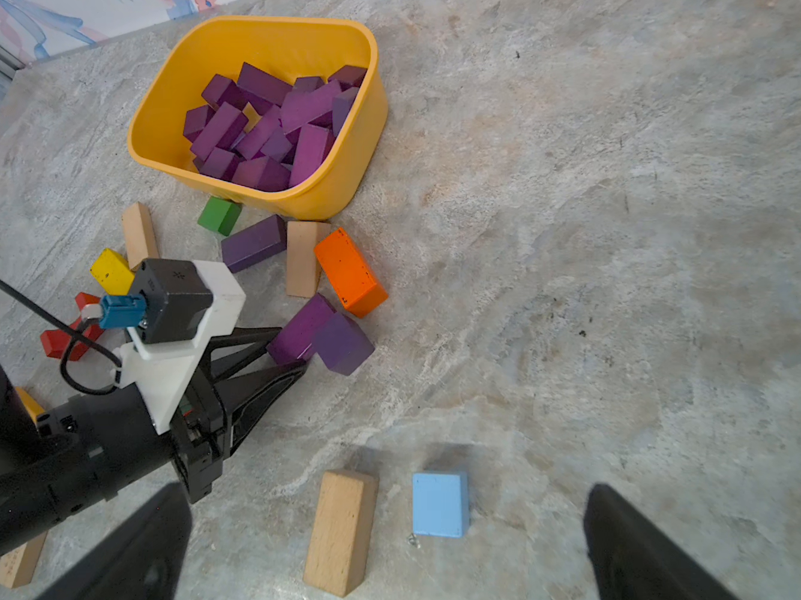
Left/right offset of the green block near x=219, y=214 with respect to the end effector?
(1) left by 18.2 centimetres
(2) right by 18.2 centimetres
1

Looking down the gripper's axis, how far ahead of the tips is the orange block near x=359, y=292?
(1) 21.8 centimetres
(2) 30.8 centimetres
1

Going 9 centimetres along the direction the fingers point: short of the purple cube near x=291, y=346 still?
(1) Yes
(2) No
1

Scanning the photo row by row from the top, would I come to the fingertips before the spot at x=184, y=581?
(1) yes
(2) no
1

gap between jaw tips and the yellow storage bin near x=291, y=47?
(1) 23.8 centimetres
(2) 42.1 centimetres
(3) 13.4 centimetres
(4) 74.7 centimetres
2

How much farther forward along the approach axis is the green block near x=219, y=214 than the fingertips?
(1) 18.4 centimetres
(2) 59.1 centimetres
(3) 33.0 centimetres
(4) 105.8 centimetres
3

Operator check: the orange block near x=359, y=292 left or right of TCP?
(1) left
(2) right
1

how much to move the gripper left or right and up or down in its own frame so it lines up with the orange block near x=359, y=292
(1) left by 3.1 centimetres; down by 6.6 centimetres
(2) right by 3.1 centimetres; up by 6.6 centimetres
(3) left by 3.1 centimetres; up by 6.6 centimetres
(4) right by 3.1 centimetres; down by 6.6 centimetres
1

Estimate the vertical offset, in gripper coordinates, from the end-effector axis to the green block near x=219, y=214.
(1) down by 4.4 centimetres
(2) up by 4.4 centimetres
1

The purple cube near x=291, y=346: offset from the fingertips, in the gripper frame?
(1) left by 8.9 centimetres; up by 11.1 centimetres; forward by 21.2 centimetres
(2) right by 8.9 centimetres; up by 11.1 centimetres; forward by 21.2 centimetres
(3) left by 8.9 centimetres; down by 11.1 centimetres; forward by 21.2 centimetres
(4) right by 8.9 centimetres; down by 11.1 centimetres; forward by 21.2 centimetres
3

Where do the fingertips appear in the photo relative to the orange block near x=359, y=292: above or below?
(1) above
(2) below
2

